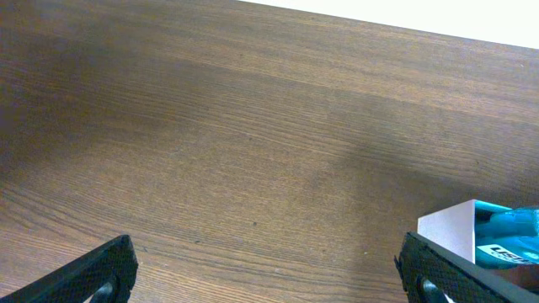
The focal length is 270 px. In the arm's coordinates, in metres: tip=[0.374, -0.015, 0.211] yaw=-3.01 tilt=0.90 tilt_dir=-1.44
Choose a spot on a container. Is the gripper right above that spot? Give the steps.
Container: at (445, 233)
Where the gripper would land: (268, 270)
Error right in the image: about 0.170 m
Error up in the image: about 0.031 m
Image right, in the arm's axes = (cos(yaw), sin(yaw)) = (cos(-3.01), sin(-3.01)) = (-0.991, -0.131)
Image up, in the arm's axes = (-sin(yaw), cos(yaw)) = (0.131, -0.991)
Move = error right * image right + error up * image up = 0.170 * (-0.991, -0.131) + 0.031 * (0.131, -0.991) = (-0.164, -0.053) m
New position = tip + move = (0.374, -0.015) + (-0.164, -0.053) = (0.210, -0.068) m
Distance to move = sqrt((-0.164)^2 + (-0.053)^2) = 0.172 m
Lined up (within 0.02 m)? 0.172 >= 0.02, so no
